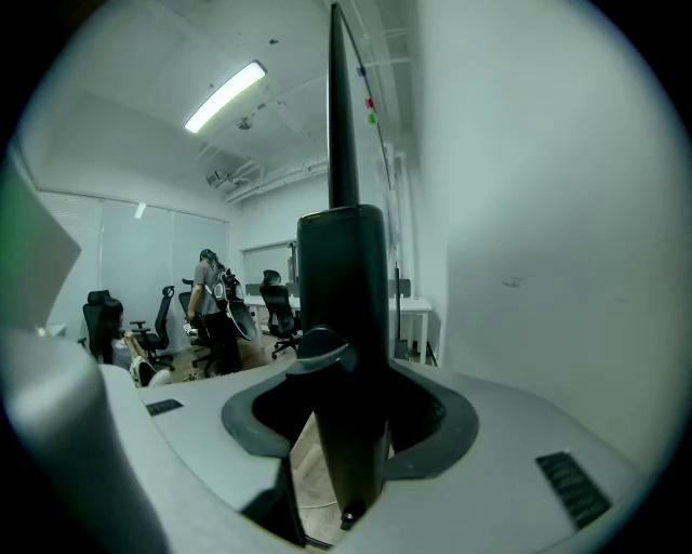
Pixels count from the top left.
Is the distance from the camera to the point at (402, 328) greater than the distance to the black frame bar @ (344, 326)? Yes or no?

Yes

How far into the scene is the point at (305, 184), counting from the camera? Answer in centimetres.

Approx. 272.4 centimetres

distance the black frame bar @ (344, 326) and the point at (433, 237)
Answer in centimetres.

Approx. 210.7 centimetres

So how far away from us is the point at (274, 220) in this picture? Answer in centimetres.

Approx. 295.1 centimetres

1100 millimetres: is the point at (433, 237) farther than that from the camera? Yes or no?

Yes

